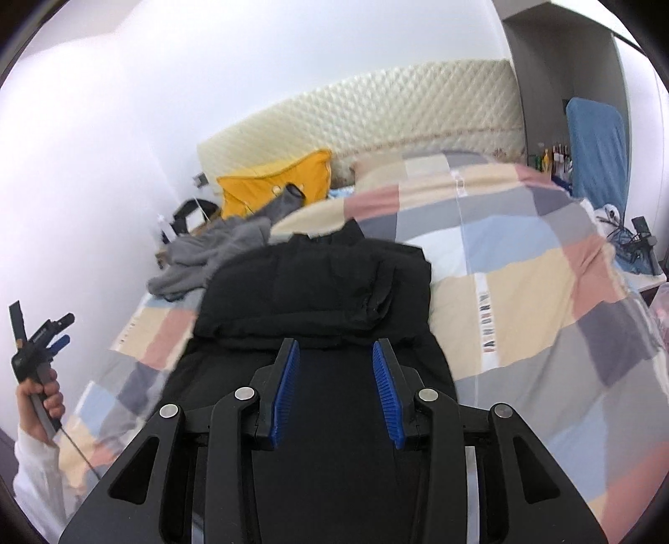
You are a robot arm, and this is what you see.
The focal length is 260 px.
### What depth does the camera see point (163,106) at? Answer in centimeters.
112 centimeters

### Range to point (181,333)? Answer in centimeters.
66 centimeters

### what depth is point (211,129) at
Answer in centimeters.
120 centimeters

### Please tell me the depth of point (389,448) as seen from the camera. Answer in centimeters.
25 centimeters

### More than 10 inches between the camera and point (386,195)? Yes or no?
Yes

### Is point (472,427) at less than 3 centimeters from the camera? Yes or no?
No

